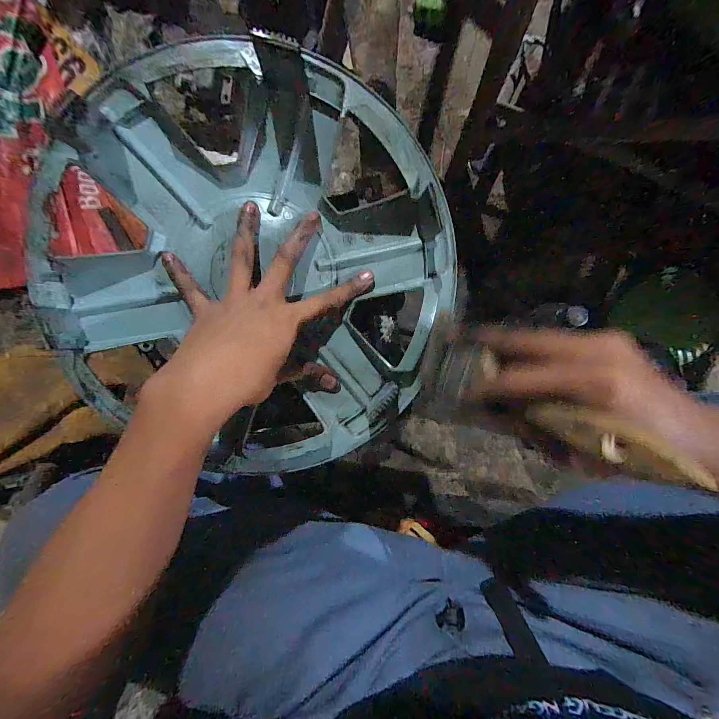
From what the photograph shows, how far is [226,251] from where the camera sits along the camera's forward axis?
0.282 m

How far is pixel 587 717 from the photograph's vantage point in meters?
0.201

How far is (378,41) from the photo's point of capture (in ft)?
1.760

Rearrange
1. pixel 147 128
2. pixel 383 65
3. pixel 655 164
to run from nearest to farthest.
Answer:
pixel 147 128
pixel 655 164
pixel 383 65

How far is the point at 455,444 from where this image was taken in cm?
72.3

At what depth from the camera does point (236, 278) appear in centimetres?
26.3

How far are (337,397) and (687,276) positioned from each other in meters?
0.560

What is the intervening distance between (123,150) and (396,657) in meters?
0.556

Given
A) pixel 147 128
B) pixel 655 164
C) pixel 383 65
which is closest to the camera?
pixel 147 128

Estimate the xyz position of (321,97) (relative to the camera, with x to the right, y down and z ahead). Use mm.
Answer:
(-32, -218, 262)

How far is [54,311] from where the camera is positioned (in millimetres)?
264

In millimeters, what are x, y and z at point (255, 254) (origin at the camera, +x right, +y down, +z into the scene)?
(-89, -90, 269)

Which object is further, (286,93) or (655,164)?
(655,164)

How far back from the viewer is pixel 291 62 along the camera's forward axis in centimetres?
25.2

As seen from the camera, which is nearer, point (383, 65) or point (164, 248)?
point (164, 248)

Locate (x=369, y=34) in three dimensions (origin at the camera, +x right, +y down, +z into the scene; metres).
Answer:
(0.016, -0.545, 0.529)

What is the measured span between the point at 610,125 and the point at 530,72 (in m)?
0.158

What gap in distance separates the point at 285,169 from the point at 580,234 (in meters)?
0.597

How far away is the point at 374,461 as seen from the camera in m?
0.712

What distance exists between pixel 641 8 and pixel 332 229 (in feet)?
1.851

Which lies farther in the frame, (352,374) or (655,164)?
(655,164)

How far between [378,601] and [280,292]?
365 mm

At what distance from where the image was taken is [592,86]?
1.697ft
